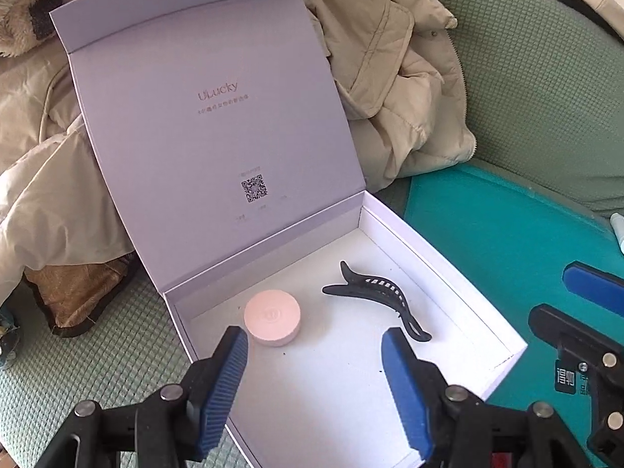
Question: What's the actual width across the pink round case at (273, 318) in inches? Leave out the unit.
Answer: 2.1

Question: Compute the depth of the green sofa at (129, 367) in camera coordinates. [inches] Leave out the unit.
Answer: 9.9

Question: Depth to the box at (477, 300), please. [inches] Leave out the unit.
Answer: 9.6

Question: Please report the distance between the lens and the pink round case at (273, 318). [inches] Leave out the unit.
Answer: 10.4

